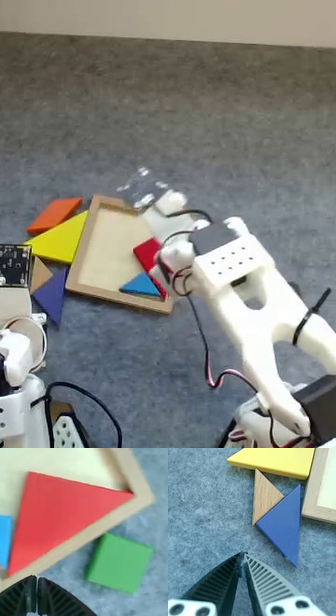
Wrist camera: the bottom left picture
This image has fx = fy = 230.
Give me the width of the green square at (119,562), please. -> 3.7 cm
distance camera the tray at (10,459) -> 14.2 cm
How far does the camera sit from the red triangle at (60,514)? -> 14.3 cm
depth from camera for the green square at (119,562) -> 15.2 cm
